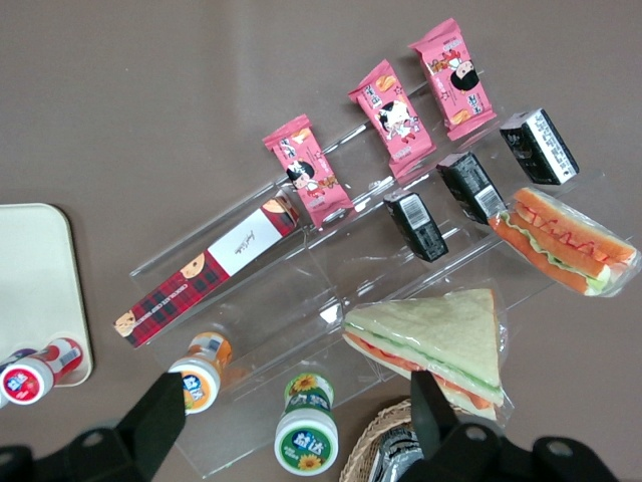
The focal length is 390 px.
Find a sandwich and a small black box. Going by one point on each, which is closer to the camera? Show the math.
Sandwich: at (574, 250), depth ≈ 29.3 cm
Small black box: at (415, 223), depth ≈ 38.1 cm
Depths: 29.3 < 38.1
Answer: sandwich
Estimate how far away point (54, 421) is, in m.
0.580
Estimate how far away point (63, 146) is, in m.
0.507
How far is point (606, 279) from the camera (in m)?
0.276
